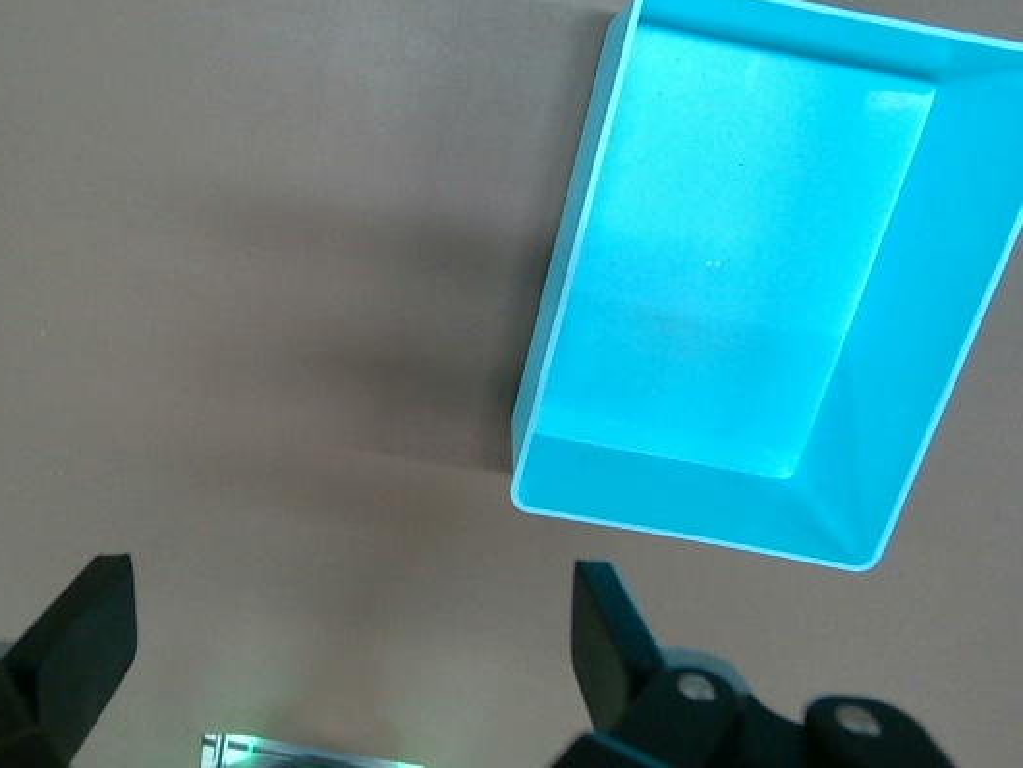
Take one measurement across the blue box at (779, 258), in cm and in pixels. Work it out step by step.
Physical span ≈ 32.4 cm
Opposite edges: (720, 543), (831, 8)
Span in pixels = √((831 - 720)² + (543 - 8)²) = 546 px
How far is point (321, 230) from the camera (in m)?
0.524
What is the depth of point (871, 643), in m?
0.602
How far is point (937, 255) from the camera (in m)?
0.463
